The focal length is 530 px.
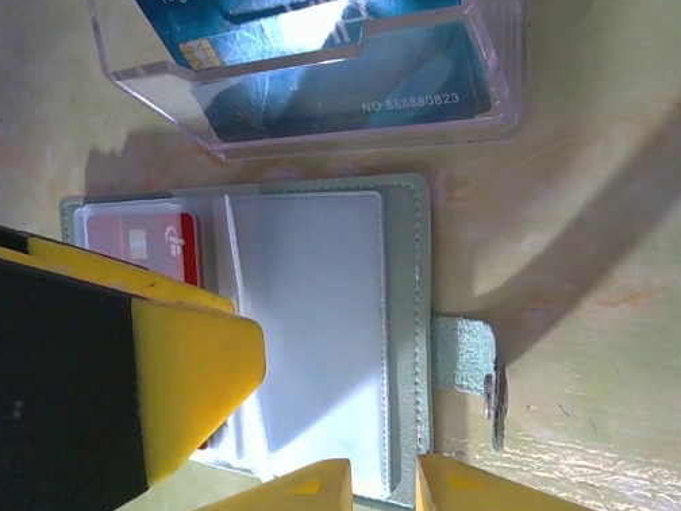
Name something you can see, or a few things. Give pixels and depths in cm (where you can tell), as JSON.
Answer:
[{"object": "red card", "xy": [141, 242], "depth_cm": 19.6}, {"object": "card holder", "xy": [404, 289], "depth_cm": 15.0}, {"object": "clear stand", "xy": [370, 134]}, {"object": "blue credit cards", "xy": [303, 33], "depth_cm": 13.5}]

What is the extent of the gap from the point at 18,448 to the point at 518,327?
0.380ft

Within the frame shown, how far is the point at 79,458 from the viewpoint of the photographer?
0.090 metres

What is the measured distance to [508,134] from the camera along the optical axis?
0.460ft

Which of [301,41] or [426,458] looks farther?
[301,41]

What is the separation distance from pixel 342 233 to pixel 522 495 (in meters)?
0.099

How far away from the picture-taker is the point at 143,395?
94 mm

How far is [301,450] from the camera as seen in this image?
17.2 centimetres

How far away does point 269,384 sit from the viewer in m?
0.176

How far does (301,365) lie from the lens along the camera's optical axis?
0.169 m

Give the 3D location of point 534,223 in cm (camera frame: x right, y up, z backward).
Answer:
(5.2, 0.8, -13.8)

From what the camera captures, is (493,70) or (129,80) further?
(129,80)

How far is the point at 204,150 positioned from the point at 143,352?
4.47 inches

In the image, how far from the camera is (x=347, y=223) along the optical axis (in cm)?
15.7

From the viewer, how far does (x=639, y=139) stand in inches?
4.90

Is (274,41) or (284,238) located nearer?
(274,41)

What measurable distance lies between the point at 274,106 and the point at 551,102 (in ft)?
0.246

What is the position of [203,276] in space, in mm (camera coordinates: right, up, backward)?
(-48, -8, -188)
